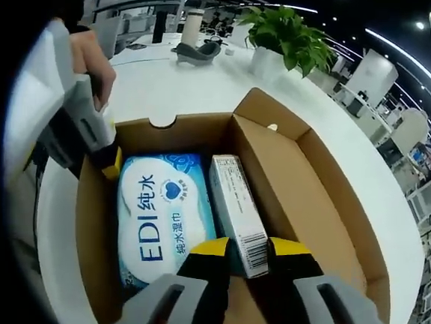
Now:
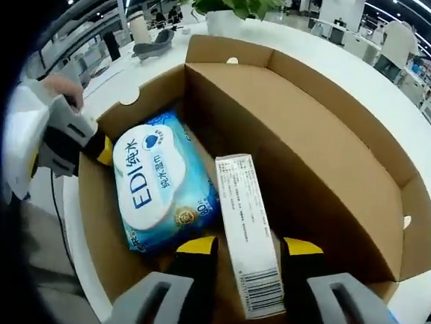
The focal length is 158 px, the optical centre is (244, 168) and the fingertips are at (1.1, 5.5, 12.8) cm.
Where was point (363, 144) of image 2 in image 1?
[351, 243]
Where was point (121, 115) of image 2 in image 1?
[145, 134]
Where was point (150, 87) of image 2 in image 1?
[188, 122]
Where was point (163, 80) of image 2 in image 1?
[204, 121]
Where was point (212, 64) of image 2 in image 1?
[254, 123]
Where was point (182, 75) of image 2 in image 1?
[224, 123]
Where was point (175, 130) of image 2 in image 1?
[200, 189]
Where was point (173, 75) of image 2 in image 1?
[216, 120]
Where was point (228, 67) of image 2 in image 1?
[266, 132]
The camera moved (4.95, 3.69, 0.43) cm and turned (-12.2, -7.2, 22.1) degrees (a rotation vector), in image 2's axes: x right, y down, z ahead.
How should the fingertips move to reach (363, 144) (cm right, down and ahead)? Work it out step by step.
In image 1: (351, 243)
Lens distortion: too large to triangulate
Estimated depth ≈ 16.1 cm
Right of the camera ≈ 15.4 cm
Down from the camera ≈ -3.1 cm
Offset = (right, down, depth) − fingertips = (15.4, -3.1, 16.1) − (1.1, 5.5, 12.8) = (14.3, -8.6, 3.3) cm
Would the fingertips close on that exact spot? no
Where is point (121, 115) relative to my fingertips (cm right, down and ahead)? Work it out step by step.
In image 1: (145, 134)
Lens distortion: too large to triangulate
Estimated depth ≈ 13.4 cm
Right of the camera ≈ -14.3 cm
Down from the camera ≈ -6.1 cm
Offset = (right, down, depth) − fingertips = (-14.3, -6.1, 13.4) − (1.1, 5.5, 12.8) = (-15.4, -11.6, 0.6) cm
Would the fingertips close on that exact spot? no
